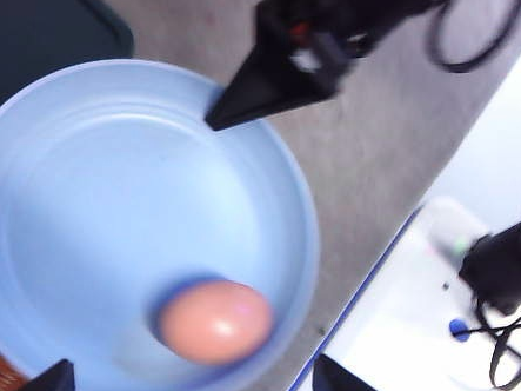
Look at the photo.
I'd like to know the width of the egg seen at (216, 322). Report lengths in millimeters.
60 mm
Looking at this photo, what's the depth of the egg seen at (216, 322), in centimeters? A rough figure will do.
27 cm
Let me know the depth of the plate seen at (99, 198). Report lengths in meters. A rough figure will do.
0.30 m
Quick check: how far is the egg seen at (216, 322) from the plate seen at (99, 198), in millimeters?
96 mm
